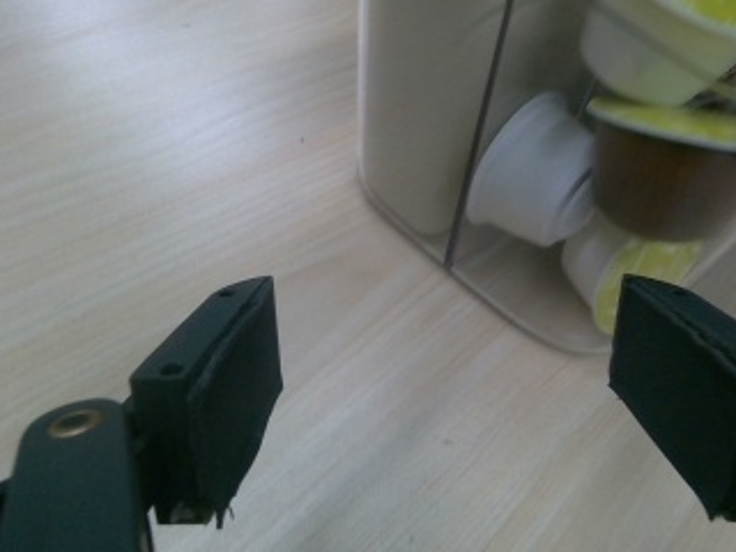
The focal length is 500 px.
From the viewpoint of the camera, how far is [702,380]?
0.232 feet

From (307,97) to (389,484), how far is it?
21.3 centimetres

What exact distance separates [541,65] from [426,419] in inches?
4.89

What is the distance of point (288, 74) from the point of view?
11.71 inches

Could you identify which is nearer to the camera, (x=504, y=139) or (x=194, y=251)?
(x=504, y=139)

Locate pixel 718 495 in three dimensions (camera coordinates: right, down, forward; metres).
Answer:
(0.049, 0.031, 0.067)

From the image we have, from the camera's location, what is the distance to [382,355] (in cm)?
18.6

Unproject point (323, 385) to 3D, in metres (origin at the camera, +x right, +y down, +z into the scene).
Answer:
(-0.015, 0.038, 0.177)

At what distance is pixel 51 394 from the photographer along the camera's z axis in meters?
0.170

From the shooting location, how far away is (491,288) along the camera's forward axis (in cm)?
20.5

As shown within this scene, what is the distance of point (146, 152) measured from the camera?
9.72 inches

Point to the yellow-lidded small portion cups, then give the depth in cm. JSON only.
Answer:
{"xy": [702, 120], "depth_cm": 13.1}

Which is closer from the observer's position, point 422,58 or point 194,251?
point 422,58

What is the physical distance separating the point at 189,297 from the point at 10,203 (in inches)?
3.81

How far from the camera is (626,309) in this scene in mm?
91

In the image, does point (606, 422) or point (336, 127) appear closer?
point (606, 422)

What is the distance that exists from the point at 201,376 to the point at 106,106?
249 mm

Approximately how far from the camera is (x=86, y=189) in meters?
0.229
